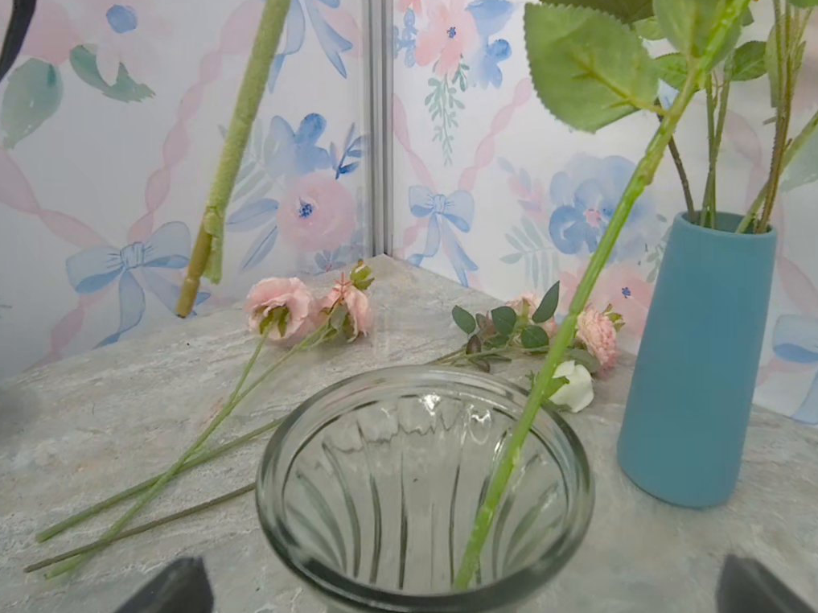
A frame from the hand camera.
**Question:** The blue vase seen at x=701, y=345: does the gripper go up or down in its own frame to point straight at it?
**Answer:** down

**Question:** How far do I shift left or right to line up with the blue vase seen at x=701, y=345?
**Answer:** right: 180 mm

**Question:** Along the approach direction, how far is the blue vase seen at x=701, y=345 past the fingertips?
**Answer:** 275 mm

